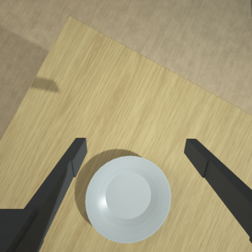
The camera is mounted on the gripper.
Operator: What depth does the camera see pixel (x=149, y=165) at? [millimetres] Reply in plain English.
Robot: Looking through the camera, pixel (x=149, y=165) is about 257 mm away.
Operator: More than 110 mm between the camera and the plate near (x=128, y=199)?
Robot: yes
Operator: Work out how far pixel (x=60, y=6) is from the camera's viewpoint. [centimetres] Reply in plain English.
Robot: Pixel (x=60, y=6) is at a depth of 93.7 cm.
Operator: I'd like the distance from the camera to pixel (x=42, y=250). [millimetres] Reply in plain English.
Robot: In this image, the depth of pixel (x=42, y=250) is roughly 251 mm.
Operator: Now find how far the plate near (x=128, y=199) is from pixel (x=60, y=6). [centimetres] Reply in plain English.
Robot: The 3D distance between pixel (x=60, y=6) and the plate near (x=128, y=199) comes to 124.8 cm.
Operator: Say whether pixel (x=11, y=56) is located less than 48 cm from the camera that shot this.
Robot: no
